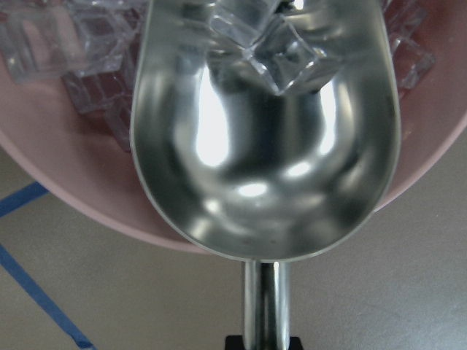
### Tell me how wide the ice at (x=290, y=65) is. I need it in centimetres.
about 3.3 centimetres

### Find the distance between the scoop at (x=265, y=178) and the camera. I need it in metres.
about 0.142 metres

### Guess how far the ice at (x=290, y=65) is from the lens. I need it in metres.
about 0.141 metres

